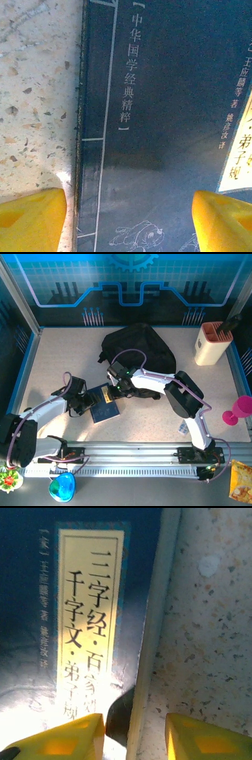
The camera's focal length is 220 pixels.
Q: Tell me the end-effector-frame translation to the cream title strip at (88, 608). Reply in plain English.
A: The fingertips need to go 1.9 cm left, 4.6 cm up and 1.8 cm forward.
